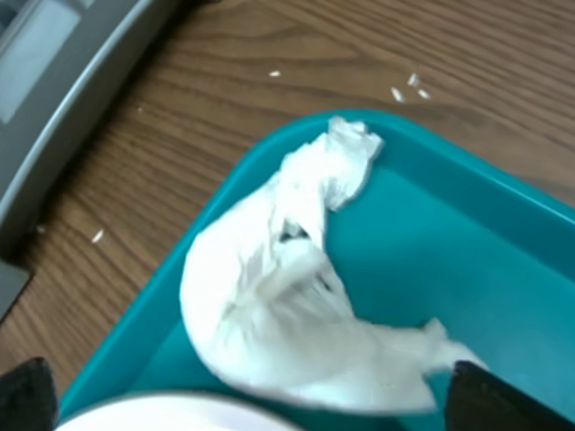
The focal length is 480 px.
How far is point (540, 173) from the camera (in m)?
0.17
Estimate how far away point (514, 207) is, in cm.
15.7
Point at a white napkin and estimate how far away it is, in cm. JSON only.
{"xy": [280, 339], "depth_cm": 15.2}
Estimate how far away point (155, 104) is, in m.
0.23
